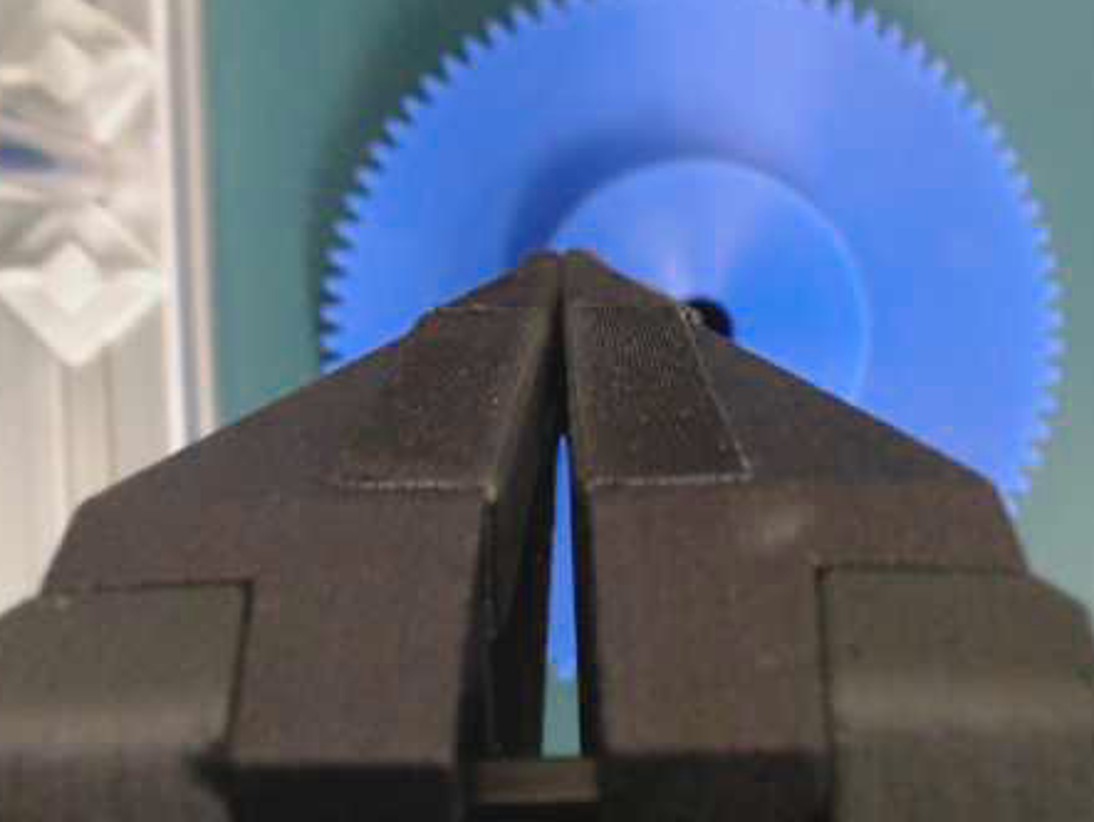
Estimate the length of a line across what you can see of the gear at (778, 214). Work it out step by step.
Real size ≈ 12.1 cm
Edges: (387, 137), (1050, 269)
Apparent size = sqrt((1050 - 387)^2 + (269 - 137)^2) = 676 px
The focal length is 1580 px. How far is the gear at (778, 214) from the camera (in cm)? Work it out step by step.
Distance from the camera = focal length * real size / apparent size = 1580 * 12.1 / 676 = 28.3 cm
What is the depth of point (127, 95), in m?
0.264
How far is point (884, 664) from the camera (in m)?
0.082
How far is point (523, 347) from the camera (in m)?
0.131
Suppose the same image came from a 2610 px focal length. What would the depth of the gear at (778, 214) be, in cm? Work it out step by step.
Distance from the camera = focal length * real size / apparent size = 2610 * 12.1 / 676 = 46.7 cm
